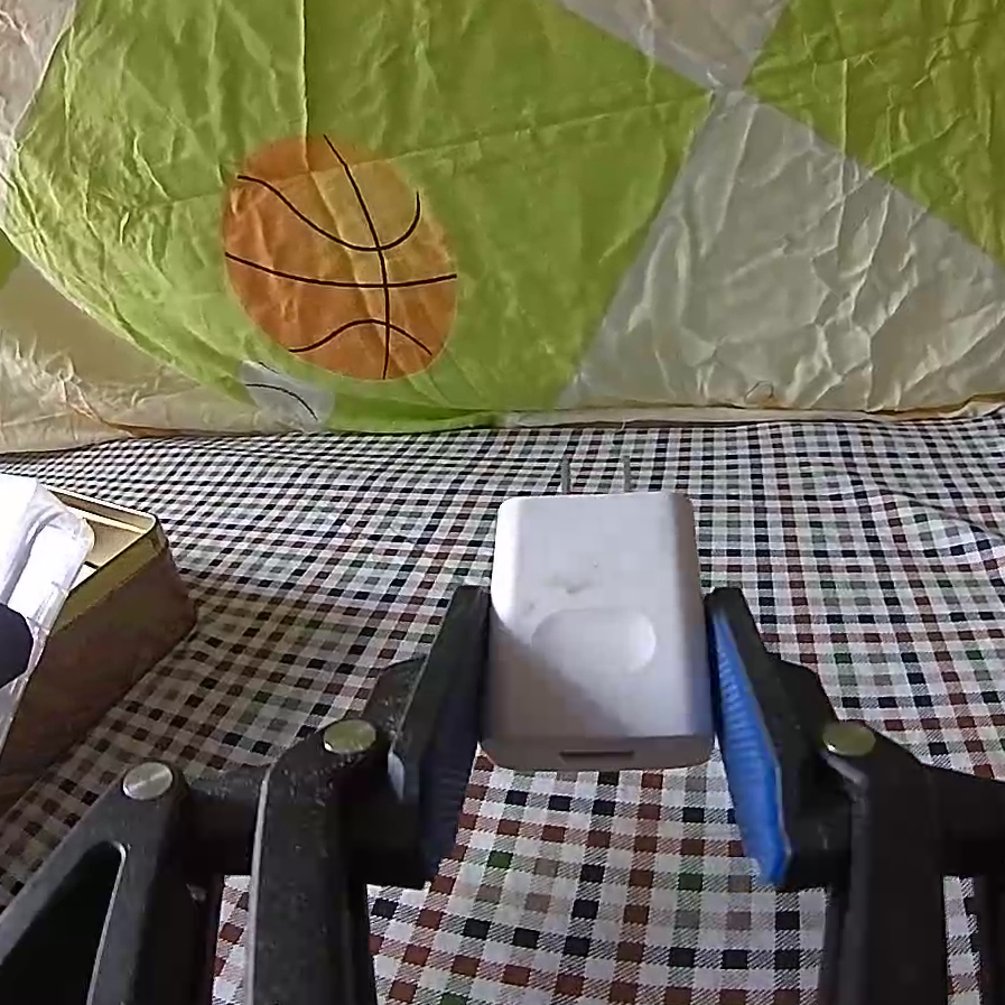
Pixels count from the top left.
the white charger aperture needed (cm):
3.5
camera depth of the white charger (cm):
10.6
